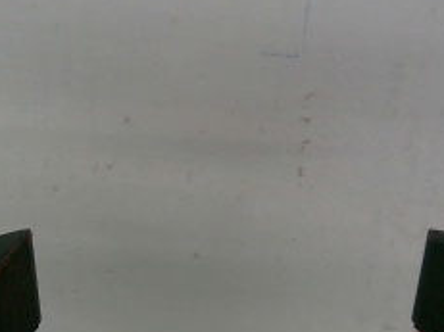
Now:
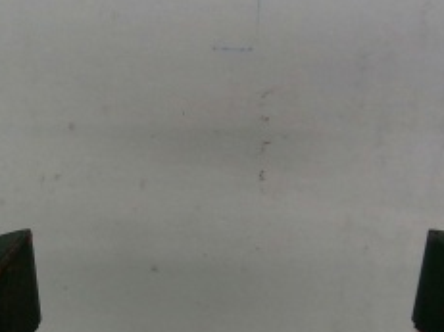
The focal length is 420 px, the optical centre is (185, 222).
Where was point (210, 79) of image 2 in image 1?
[258, 81]
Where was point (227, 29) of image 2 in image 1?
[277, 36]
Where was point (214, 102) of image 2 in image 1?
[260, 103]
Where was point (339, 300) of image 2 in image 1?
[365, 290]
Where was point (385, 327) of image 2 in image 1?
[406, 316]
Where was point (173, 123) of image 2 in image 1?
[222, 121]
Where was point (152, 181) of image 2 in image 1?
[199, 173]
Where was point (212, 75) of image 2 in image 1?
[260, 78]
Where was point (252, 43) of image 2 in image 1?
[299, 50]
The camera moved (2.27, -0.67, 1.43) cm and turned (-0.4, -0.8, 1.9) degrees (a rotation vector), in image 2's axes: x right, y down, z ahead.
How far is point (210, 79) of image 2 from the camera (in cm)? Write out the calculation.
In image 1: (258, 81)
Lens distortion: small
Without the rotation = (258, 81) rotated by (0.4, 0.8, -1.9) degrees = (259, 75)
Parallax in x = 259 − 210 = 49 px
Pixels from centre = 259 − 185 = 74 px
Depth = (focal length × move right − pixels from centre × move ahead) ÷ parallax = (420 × 2.27 − 74 × 1.43) ÷ 49 = (953.4 − 105.82) ÷ 49 = 847.58 ÷ 49 = 17.3 cm
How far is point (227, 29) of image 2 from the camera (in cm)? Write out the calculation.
In image 1: (277, 36)
Lens distortion: small
Without the rotation = (277, 36) rotated by (0.4, 0.8, -1.9) degrees = (277, 29)
Parallax in x = 277 − 227 = 50 px
Pixels from centre = 277 − 185 = 92 px
Depth = (focal length × move right − pixels from centre × move ahead) ÷ parallax = (420 × 2.27 − 92 × 1.43) ÷ 50 = (953.4 − 131.56) ÷ 50 = 821.84 ÷ 50 = 16.4 cm
